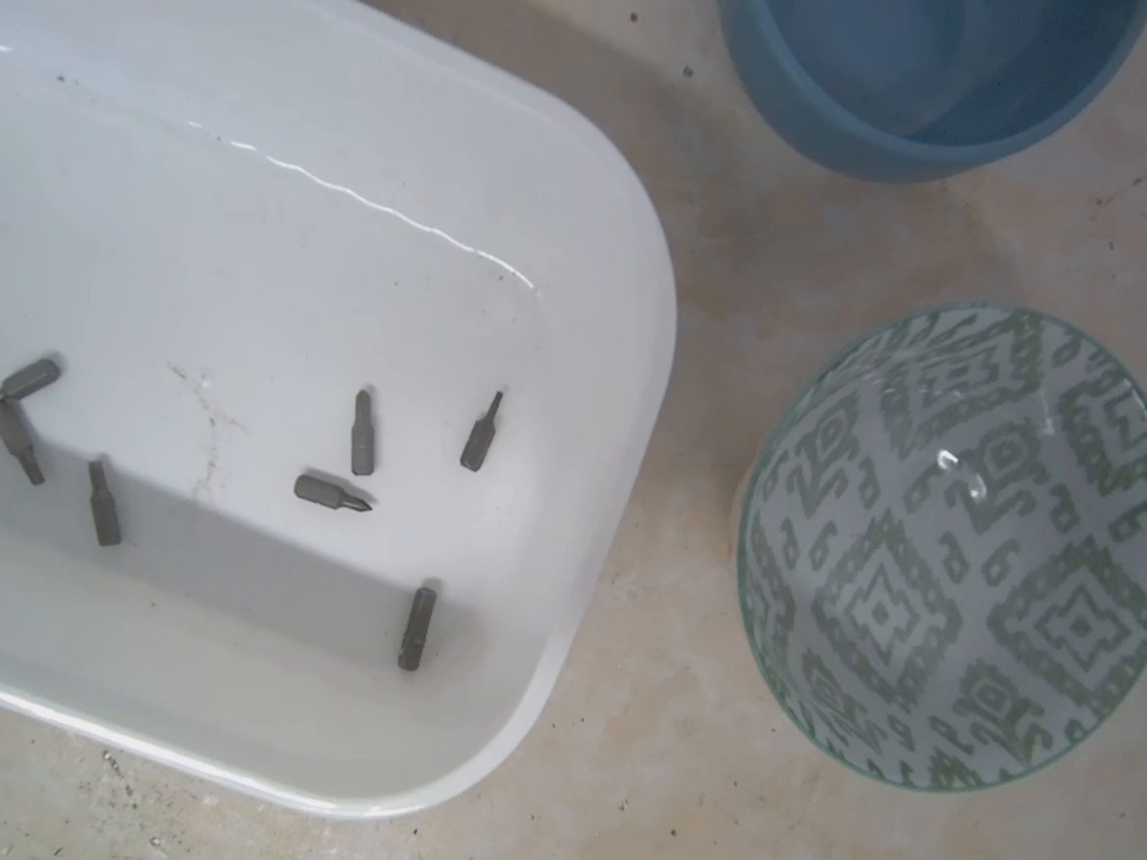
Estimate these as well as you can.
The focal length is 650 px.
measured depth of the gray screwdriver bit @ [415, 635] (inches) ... 8.3
